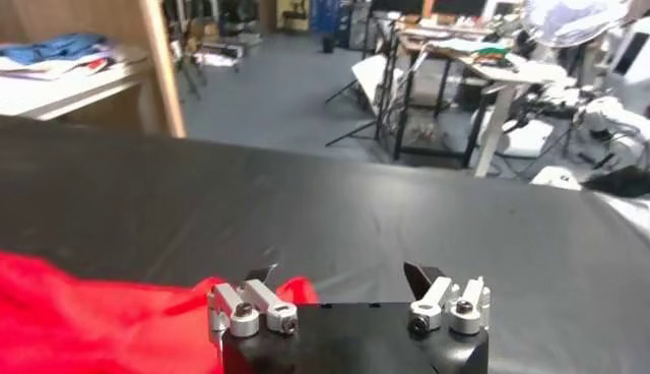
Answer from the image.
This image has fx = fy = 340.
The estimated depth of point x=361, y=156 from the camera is 238 centimeters.
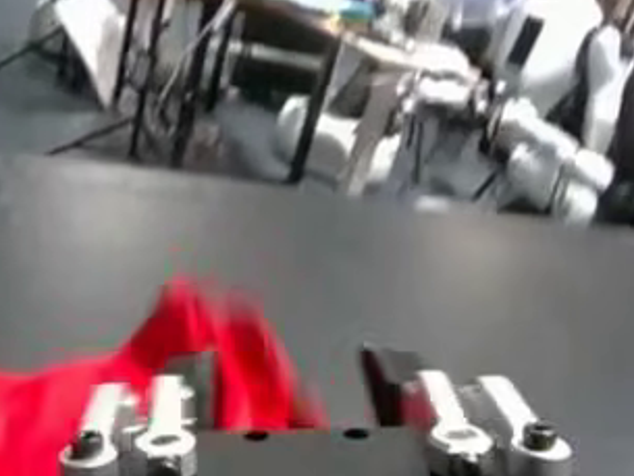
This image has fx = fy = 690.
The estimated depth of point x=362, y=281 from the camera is 56 centimeters.
